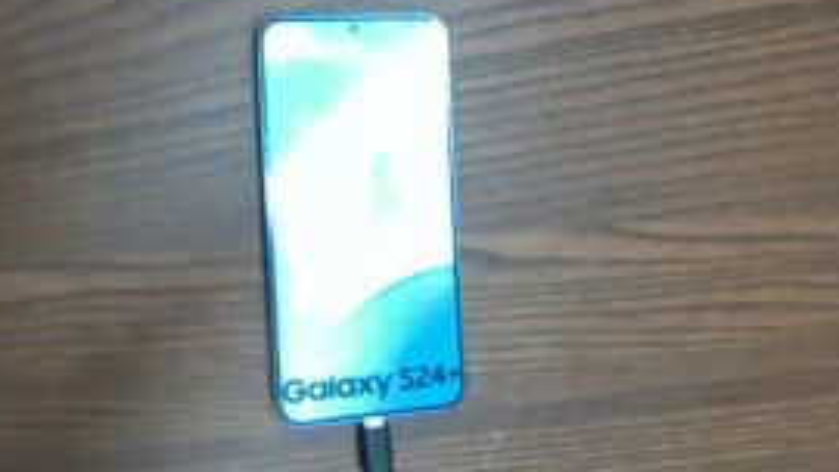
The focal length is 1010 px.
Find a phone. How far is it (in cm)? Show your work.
Position in the image: (349, 66)
Opposite edges: (350, 16), (369, 414)
Apparent size = √((369 - 350)² + (414 - 16)²) = 398 px
True size ≈ 15.6 cm
Distance = focal length × true size / apparent size = 1010 × 15.6 / 398 = 39.6 cm
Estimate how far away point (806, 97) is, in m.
0.469
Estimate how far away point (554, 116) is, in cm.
43.3
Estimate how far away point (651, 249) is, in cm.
44.3
